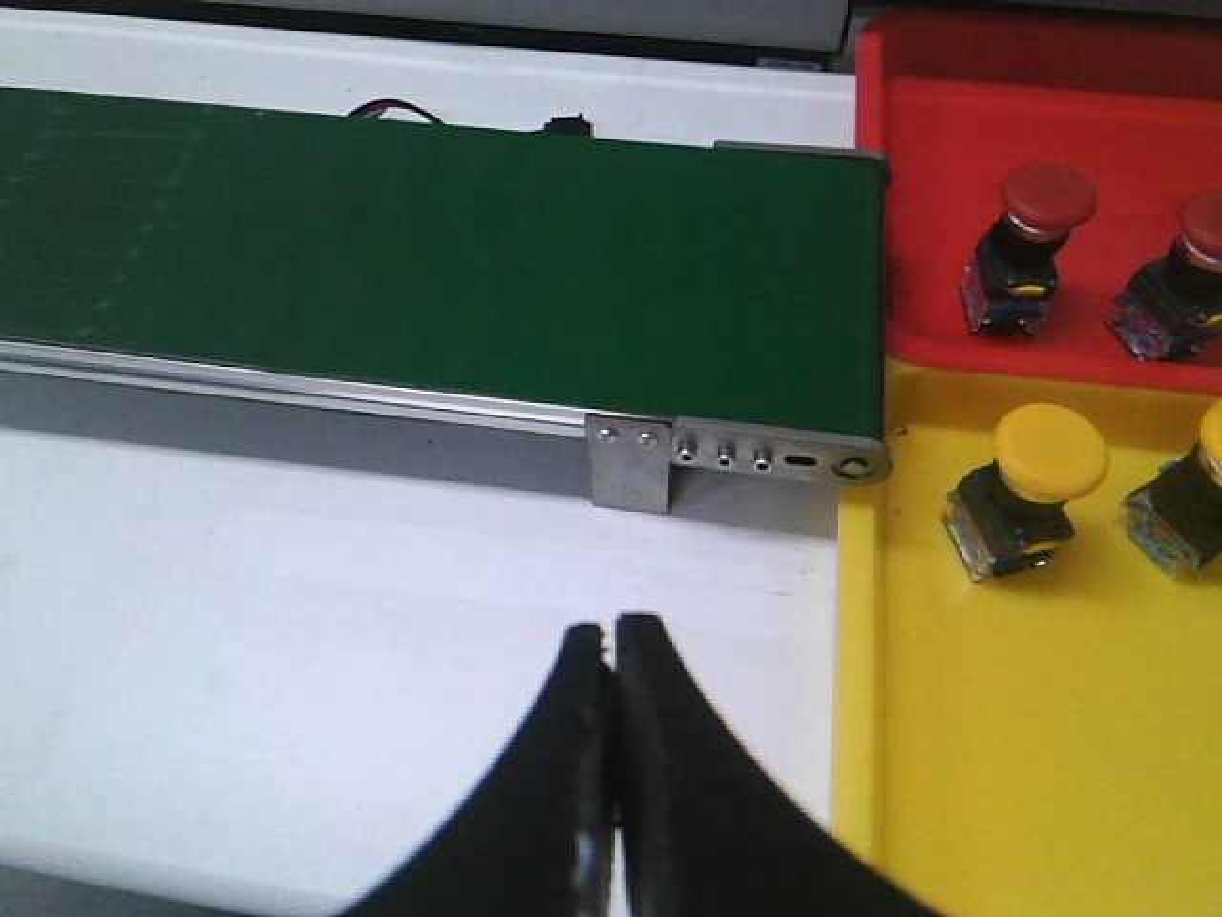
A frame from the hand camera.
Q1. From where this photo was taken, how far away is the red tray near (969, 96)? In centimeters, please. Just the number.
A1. 54.0

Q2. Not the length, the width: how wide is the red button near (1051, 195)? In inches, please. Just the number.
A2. 1.4

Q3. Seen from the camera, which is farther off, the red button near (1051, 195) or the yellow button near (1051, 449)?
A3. red button

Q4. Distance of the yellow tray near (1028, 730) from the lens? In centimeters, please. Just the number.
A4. 34.7

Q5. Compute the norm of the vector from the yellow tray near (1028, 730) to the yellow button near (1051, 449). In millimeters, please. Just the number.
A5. 106

